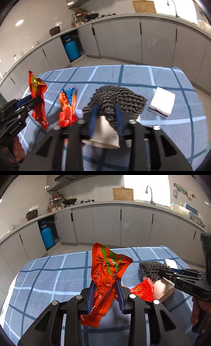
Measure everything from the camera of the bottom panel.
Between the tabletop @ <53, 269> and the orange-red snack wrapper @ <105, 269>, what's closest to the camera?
Should be the orange-red snack wrapper.

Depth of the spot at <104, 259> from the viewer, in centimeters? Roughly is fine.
Close to 12 centimeters.

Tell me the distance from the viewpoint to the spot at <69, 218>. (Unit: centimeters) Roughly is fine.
Roughly 120 centimeters from the viewpoint.

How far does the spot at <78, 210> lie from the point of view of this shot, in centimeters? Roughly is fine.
Estimated at 108 centimeters.

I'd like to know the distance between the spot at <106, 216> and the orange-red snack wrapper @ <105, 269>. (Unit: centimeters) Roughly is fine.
approx 112 centimeters

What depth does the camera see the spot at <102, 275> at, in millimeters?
Somewhere near 114 millimeters.

